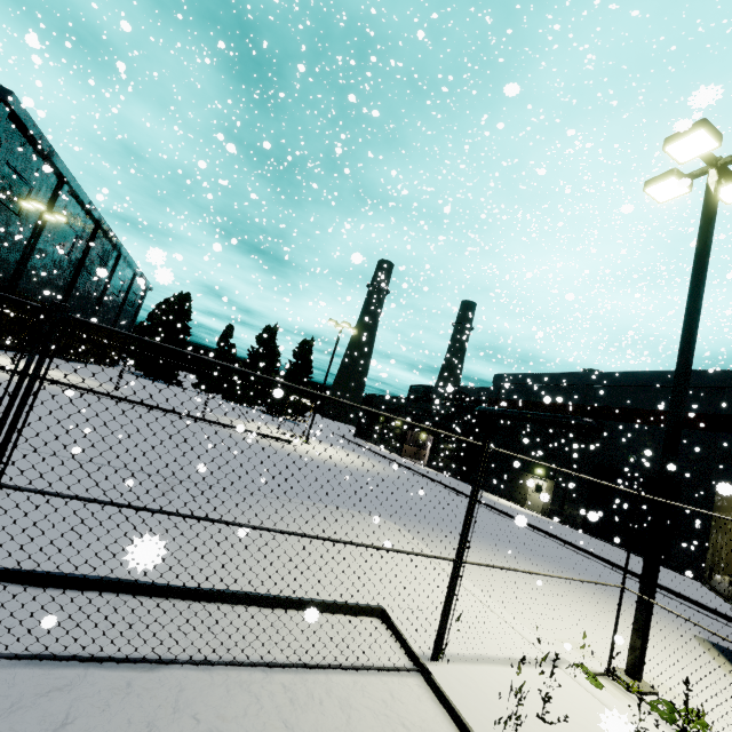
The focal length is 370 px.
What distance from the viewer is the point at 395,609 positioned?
5.85 m

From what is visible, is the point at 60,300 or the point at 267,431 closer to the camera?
the point at 267,431

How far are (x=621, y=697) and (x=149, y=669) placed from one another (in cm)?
663

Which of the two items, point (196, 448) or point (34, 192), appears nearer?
point (196, 448)

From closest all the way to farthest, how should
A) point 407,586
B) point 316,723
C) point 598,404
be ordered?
1. point 316,723
2. point 407,586
3. point 598,404

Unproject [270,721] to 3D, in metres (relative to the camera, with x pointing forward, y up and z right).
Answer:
(3.35, -3.25, -0.87)

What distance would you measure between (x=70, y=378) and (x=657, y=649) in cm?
3103

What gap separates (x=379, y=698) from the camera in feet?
13.2

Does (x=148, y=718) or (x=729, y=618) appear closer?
(x=148, y=718)

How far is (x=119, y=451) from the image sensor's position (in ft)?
36.9

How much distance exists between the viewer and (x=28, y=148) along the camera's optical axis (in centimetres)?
2655

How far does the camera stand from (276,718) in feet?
11.1

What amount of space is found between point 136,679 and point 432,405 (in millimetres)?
42499

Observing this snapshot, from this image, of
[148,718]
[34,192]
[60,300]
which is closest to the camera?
[148,718]

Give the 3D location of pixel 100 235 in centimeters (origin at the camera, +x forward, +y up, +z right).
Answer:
(4147, 1484, -3013)

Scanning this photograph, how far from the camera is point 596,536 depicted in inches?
923

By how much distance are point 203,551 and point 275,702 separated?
2.89 meters

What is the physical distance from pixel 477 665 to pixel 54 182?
4280 cm

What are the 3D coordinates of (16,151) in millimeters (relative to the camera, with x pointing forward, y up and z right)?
(25594, 14996, -24434)

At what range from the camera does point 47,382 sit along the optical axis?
67.3ft

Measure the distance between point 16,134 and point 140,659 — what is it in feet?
118

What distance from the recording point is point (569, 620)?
27.4ft

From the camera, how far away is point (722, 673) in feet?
26.1
